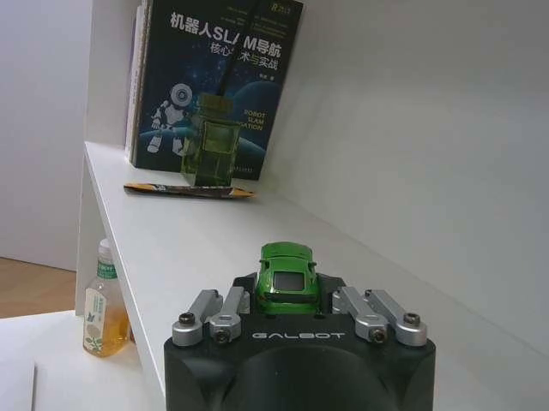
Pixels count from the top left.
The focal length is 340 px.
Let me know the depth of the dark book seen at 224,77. The dark book seen at 224,77 sits 40.2 cm from the camera.
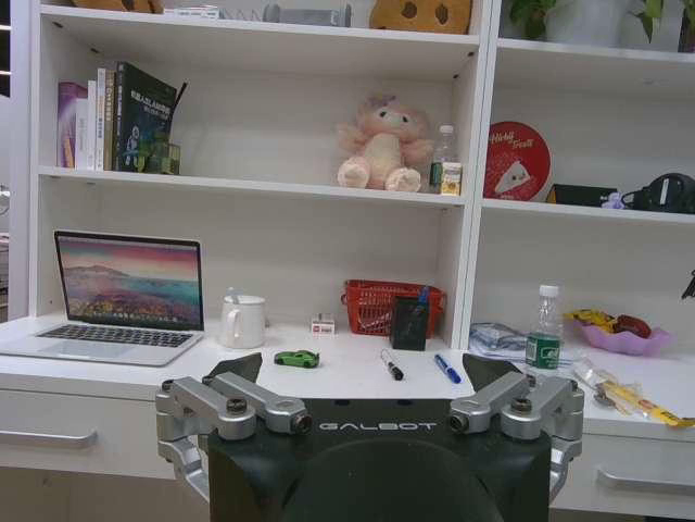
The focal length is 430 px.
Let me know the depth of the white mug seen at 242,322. The white mug seen at 242,322 sits 84.2 cm from the camera.
